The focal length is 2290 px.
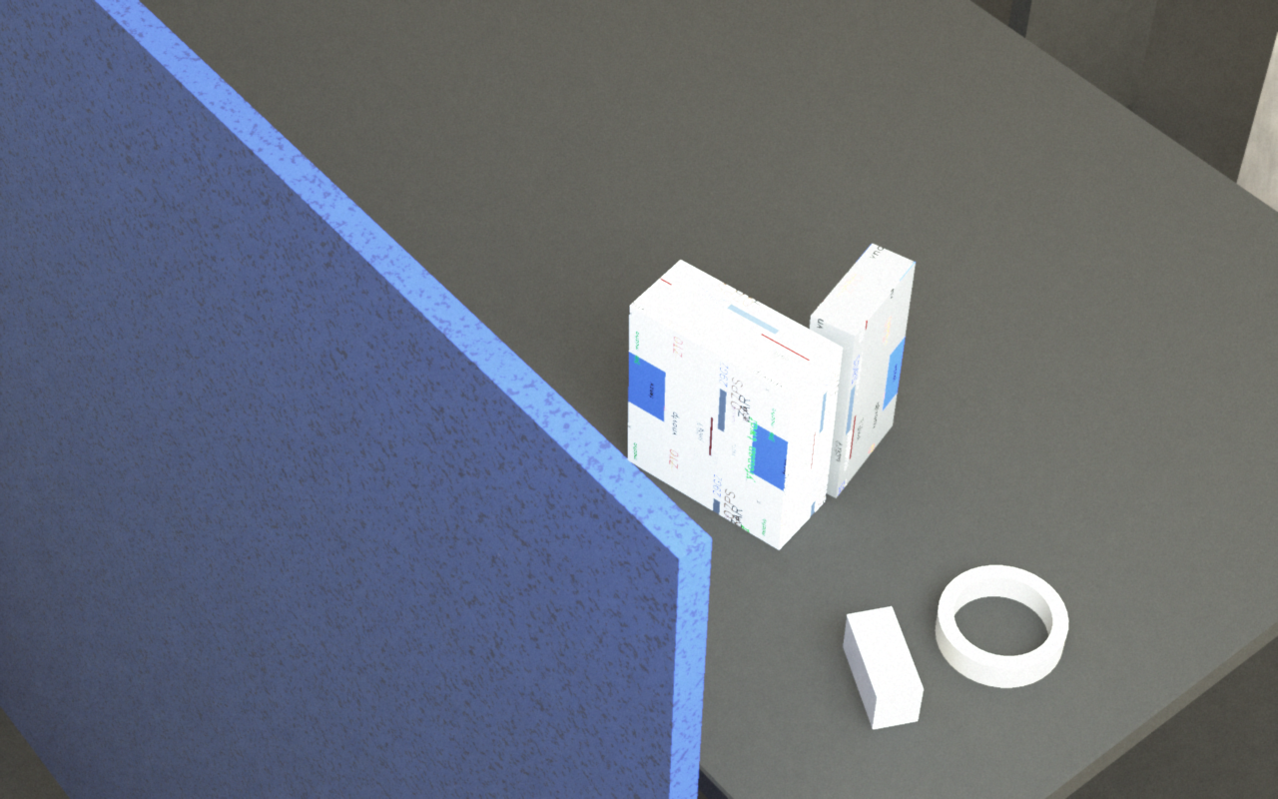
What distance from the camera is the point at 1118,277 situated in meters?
2.03

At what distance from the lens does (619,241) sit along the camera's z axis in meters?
2.05

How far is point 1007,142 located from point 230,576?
87.1cm

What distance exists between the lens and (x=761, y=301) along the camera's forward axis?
2003mm

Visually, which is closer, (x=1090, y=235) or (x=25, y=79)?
(x=25, y=79)

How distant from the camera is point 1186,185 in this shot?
211.3cm

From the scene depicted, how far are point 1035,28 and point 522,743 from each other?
2178 millimetres

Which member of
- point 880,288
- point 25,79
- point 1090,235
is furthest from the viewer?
point 1090,235

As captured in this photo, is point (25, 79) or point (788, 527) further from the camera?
point (788, 527)

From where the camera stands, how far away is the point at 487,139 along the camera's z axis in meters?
2.14

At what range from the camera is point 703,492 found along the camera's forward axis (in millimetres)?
1833

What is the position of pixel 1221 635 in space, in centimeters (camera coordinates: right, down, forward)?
(44.8, 18.2, 176.2)

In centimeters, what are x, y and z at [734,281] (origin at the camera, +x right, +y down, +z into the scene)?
(8.4, -10.4, 202.0)

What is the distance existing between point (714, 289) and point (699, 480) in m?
0.17

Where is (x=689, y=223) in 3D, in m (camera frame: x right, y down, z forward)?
(0.046, -0.159, 2.070)

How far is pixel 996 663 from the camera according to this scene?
1.71 meters

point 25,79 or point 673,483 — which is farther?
point 673,483

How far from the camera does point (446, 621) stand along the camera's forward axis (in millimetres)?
1371

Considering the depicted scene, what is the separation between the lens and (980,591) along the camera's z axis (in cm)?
177.8

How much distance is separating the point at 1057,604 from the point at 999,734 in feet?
0.39

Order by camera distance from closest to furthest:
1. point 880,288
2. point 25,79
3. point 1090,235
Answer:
point 25,79
point 880,288
point 1090,235

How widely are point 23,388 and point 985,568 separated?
0.82m

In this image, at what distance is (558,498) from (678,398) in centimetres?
63.1
